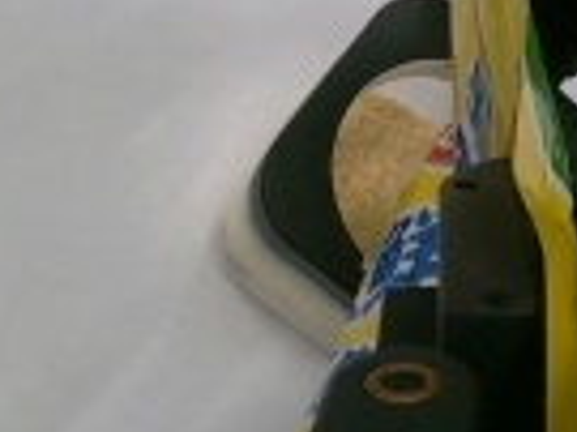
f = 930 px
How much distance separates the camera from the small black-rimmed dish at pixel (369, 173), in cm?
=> About 21.8 centimeters from the camera.
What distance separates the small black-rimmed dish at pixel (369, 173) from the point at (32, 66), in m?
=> Close to 0.116 meters.
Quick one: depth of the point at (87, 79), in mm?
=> Depth: 284 millimeters.
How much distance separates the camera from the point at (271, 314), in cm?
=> Depth: 28.3 centimeters.
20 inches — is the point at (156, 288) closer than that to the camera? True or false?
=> true
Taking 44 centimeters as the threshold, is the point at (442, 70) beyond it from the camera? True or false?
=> false
